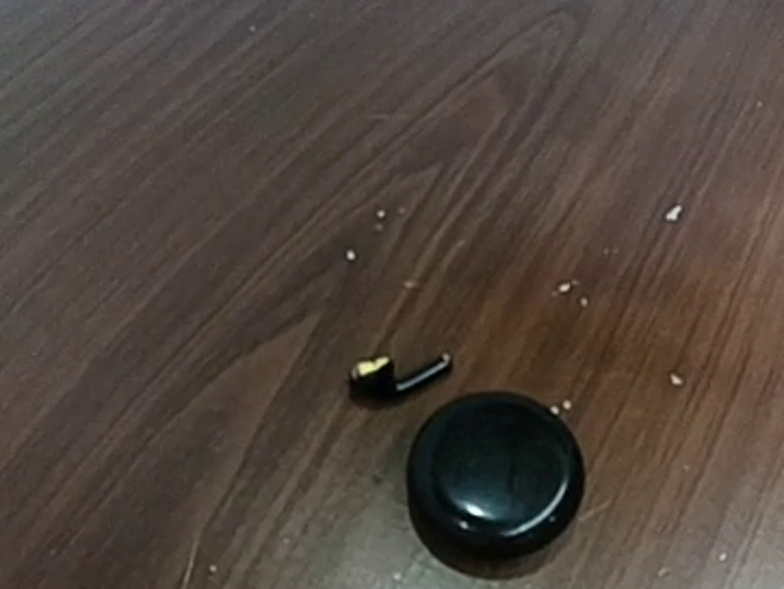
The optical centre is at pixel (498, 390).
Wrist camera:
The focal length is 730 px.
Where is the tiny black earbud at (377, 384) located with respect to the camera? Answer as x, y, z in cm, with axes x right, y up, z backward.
(-3.7, 0.2, -21.7)
